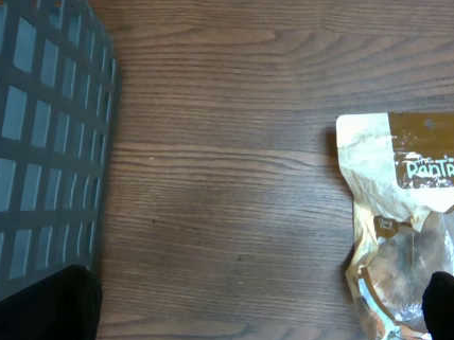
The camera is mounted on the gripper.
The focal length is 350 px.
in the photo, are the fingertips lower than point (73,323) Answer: No.
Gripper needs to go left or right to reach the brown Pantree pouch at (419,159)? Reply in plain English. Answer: Compared with the jaws, the brown Pantree pouch at (419,159) is off to the right.
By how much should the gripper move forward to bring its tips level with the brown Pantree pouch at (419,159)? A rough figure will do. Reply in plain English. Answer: The remaining forward travel before the fingers are even with the brown Pantree pouch at (419,159) is 178 mm.
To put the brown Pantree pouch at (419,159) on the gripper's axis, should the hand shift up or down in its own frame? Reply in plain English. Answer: In gripper coordinates, the vertical direction toward the brown Pantree pouch at (419,159) is down.
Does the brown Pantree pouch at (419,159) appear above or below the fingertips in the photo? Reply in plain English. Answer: In the photo, the brown Pantree pouch at (419,159) is above the fingertips.
